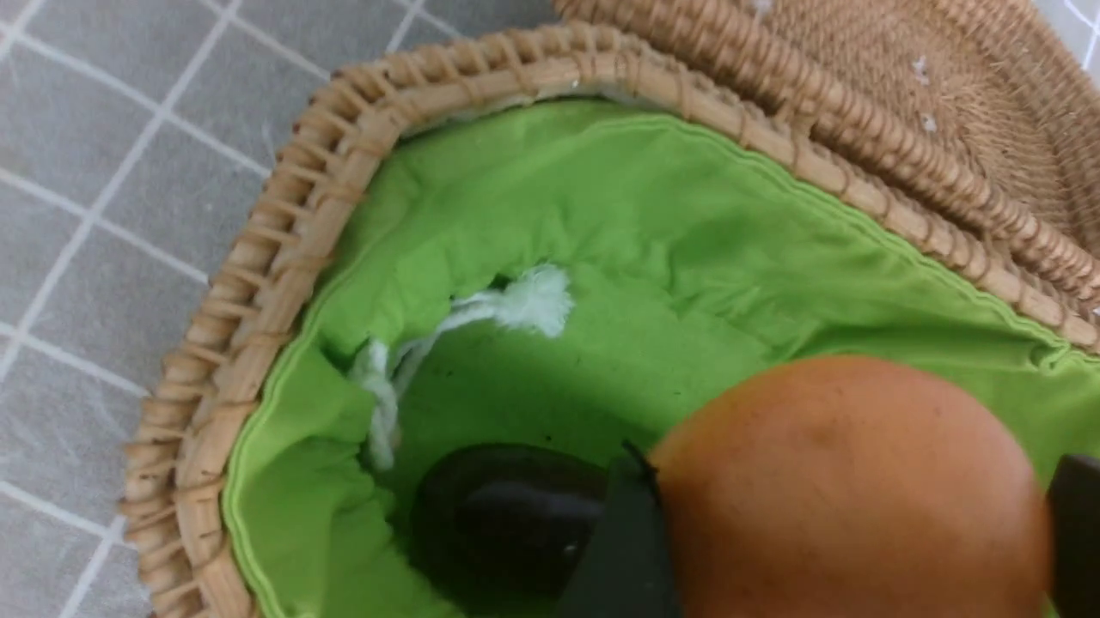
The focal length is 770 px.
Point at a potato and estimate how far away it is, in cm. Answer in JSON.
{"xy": [850, 489], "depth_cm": 9.8}
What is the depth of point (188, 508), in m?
0.127
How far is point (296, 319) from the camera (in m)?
0.140
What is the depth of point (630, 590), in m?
0.078
